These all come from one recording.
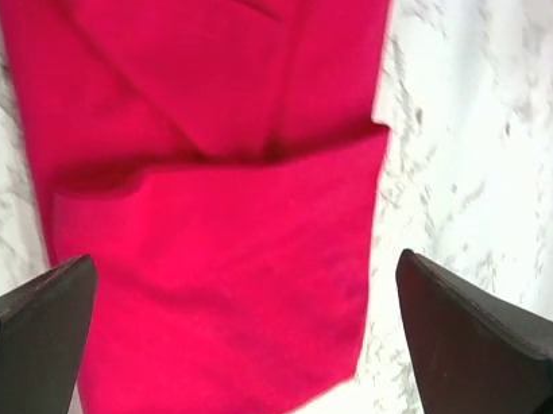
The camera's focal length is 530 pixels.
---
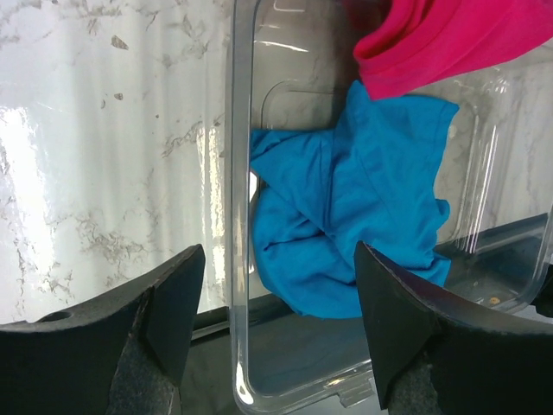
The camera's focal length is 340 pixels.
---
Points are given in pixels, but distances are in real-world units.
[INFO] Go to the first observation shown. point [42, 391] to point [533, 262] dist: 62 centimetres
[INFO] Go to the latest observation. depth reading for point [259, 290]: 33 centimetres
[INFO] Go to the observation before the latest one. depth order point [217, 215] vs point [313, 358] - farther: Point [313, 358]
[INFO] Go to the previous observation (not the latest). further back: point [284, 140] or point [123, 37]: Point [284, 140]
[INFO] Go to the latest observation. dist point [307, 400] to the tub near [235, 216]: 16 centimetres
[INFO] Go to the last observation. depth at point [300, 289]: 31 centimetres
